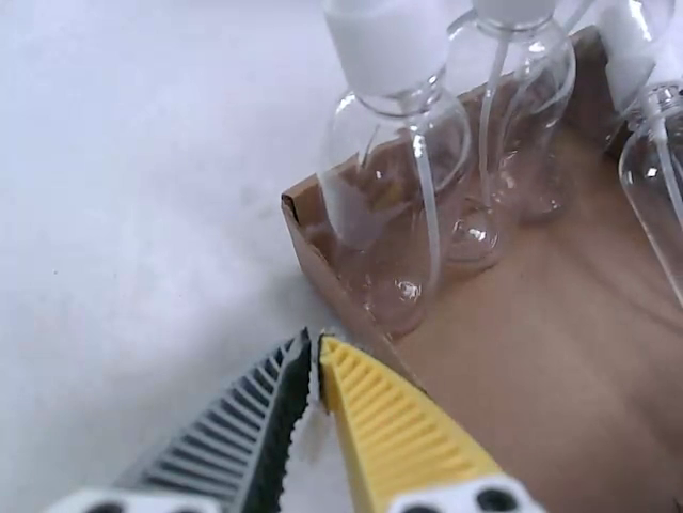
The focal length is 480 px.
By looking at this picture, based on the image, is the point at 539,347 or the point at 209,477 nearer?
the point at 209,477

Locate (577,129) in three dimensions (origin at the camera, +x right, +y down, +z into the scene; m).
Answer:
(0.108, -0.054, 0.213)

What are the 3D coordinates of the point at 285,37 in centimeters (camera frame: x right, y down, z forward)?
(-2.3, -10.4, 23.5)

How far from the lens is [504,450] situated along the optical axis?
158 mm

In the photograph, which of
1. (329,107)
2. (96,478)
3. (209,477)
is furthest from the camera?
(329,107)

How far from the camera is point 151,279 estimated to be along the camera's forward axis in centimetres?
18.1

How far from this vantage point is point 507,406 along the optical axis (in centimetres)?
16.4

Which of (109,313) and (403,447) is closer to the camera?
(403,447)

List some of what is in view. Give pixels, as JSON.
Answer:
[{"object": "bottles", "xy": [396, 214]}]

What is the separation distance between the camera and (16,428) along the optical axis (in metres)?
0.158

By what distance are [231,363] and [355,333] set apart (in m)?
0.045

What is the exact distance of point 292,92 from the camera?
22.1cm

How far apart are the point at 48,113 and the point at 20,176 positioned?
0.111 feet

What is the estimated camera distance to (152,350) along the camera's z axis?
17.0 centimetres

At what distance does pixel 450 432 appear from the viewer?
98mm

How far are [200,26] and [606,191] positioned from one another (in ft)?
0.661

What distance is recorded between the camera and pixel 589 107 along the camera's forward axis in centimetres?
20.4

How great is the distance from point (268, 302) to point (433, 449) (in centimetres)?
9.6
